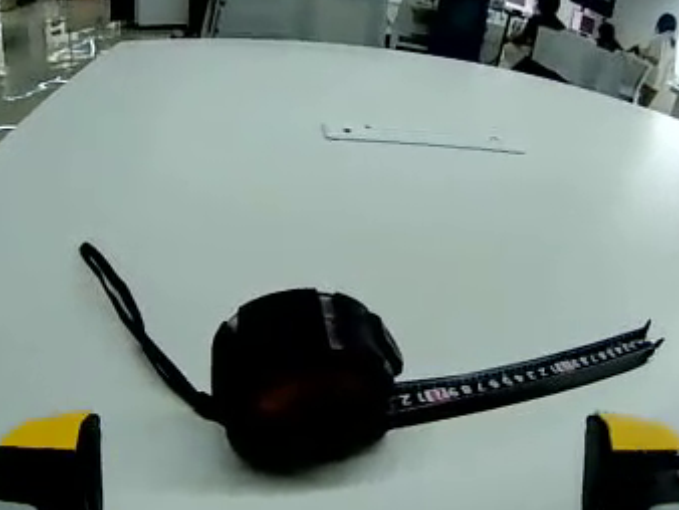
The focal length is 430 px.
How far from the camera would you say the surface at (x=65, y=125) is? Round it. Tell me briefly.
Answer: Somewhere near 0.47 m.
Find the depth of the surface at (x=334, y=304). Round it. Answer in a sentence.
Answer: The camera is 0.18 m from the surface at (x=334, y=304).
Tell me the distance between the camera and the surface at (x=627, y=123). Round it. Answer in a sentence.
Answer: The camera is 0.92 m from the surface at (x=627, y=123).
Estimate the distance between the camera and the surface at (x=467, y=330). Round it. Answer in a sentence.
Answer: That's 0.29 m.
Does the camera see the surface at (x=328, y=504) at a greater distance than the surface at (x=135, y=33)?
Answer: nope
